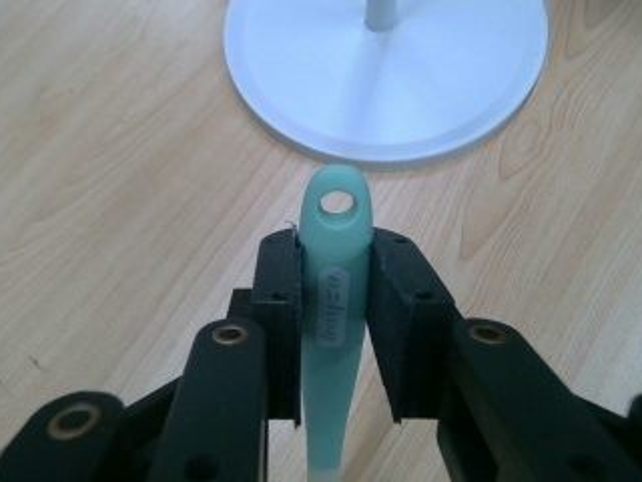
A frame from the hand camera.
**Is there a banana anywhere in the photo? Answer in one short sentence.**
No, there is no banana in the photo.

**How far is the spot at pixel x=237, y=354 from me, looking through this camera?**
66 millimeters

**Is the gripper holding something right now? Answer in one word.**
Yes

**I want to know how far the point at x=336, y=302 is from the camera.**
105 millimeters

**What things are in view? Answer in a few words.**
Teal handled utensil, black gripper, round white base, wooden surface

